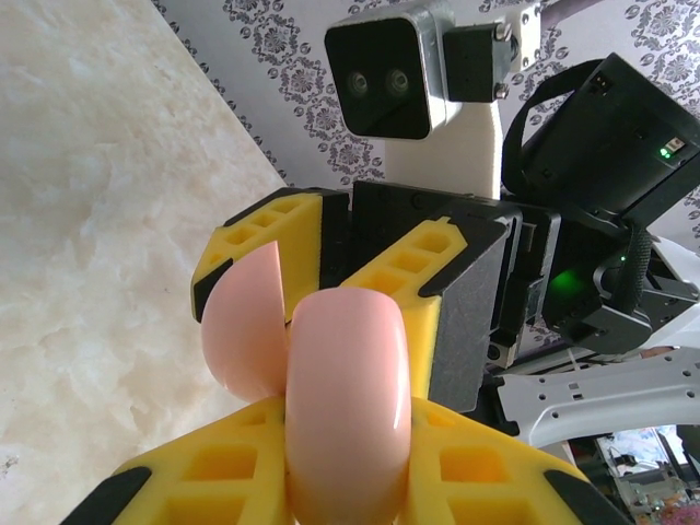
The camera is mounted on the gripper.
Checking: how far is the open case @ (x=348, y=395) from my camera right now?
approximately 6.1 centimeters
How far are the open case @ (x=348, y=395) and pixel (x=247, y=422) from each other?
approximately 3.0 centimeters
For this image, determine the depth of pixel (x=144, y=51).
approximately 42.6 centimeters
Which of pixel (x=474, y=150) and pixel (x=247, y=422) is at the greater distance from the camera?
pixel (x=474, y=150)
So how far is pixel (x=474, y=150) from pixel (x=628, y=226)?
approximately 9.9 centimeters
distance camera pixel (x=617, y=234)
approximately 20.2 centimeters
